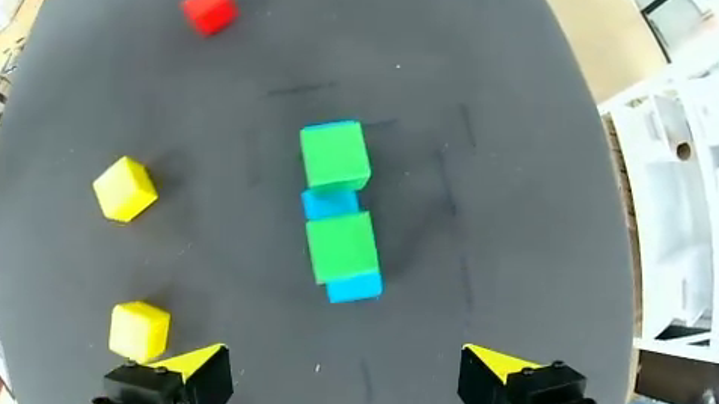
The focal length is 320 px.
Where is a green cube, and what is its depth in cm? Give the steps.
Pixel: (341, 241)
Endpoints: (311, 253), (374, 240)
Apparent span = sqrt((374 - 311)^2 + (253 - 240)^2) = 64 px
True span: about 3.1 cm
Depth = focal length * true span / apparent span = 320 * 3.1 / 64 = 15.5 cm
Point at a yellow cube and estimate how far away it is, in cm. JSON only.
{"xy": [124, 189], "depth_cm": 16.2}
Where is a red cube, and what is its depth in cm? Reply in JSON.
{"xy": [211, 6], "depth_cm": 17.9}
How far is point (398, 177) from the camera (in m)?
0.21
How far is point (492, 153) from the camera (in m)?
0.23
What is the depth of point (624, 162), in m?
1.04
